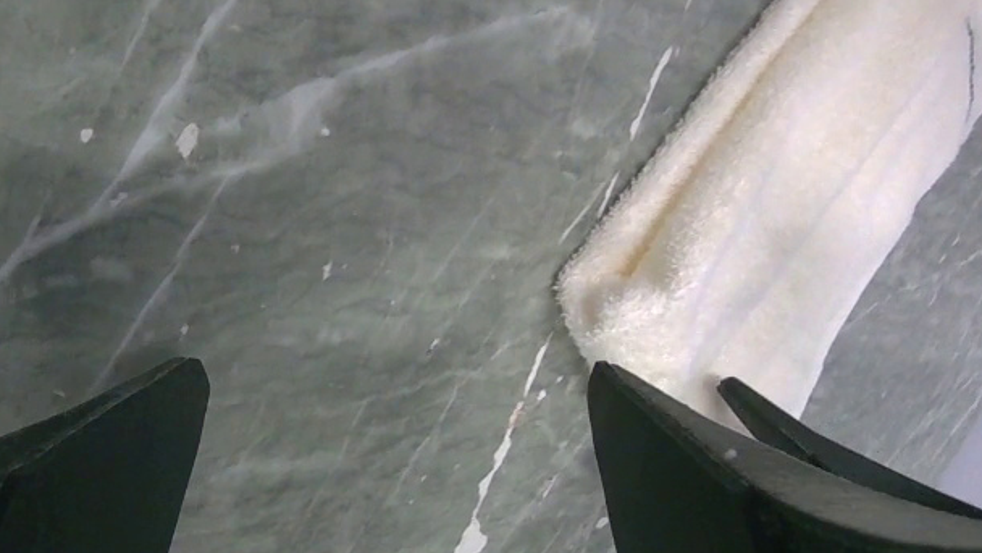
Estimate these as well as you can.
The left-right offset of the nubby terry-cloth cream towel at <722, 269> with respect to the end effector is 107 millimeters to the right.
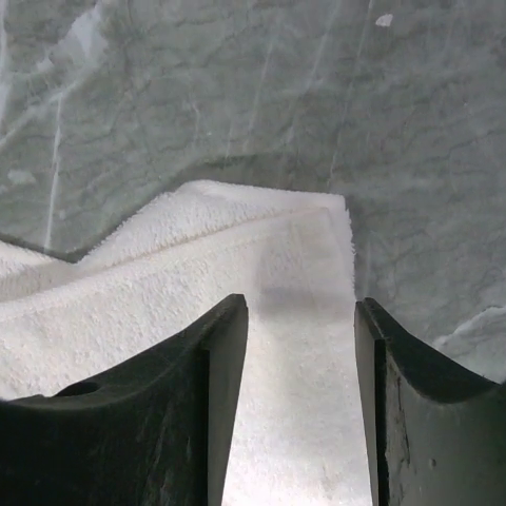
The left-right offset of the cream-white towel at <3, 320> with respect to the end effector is 114 millimeters to the left.
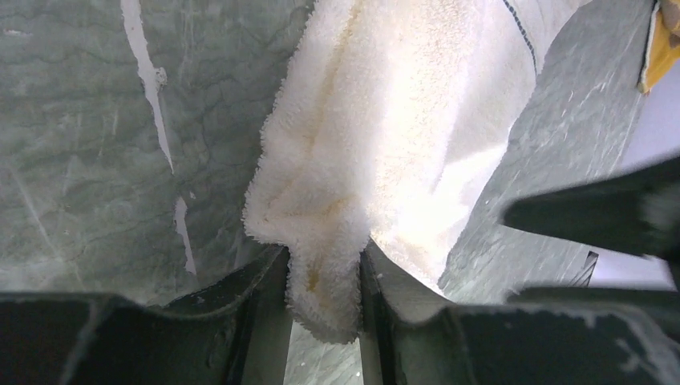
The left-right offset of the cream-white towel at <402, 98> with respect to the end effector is 30 millimeters to the right.
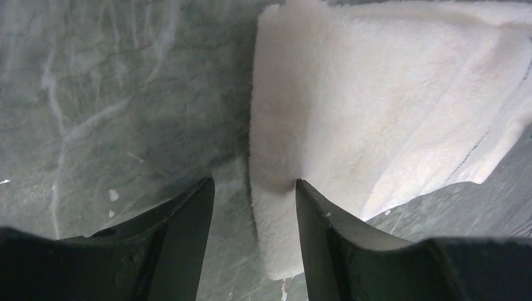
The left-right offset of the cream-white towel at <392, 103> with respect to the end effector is 79 millimeters to the right.
